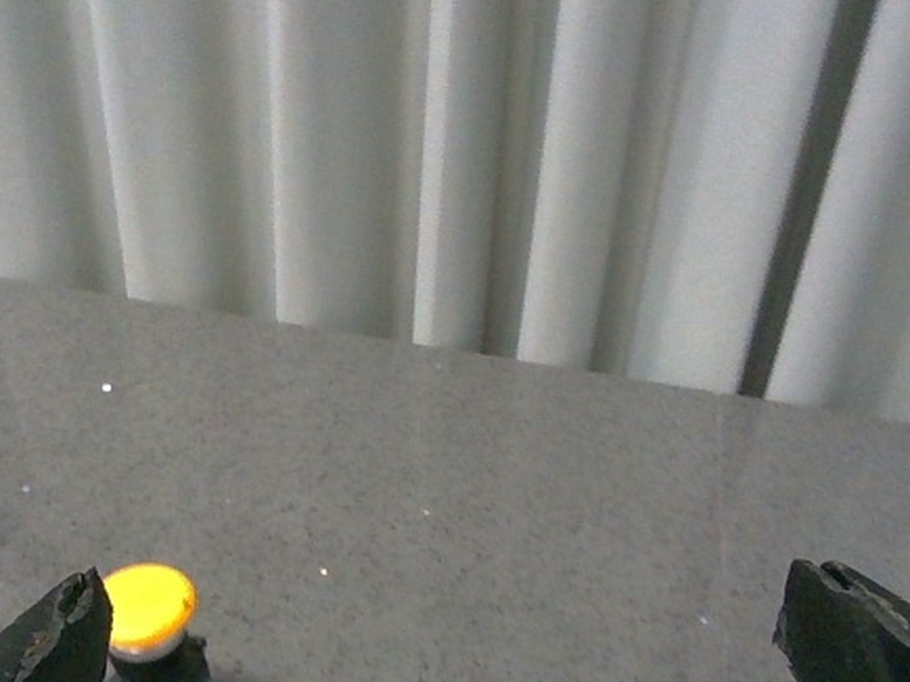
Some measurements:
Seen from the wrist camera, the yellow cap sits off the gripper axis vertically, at 0.138 metres down.
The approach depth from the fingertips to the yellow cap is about 0.145 metres.
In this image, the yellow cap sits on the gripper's left.
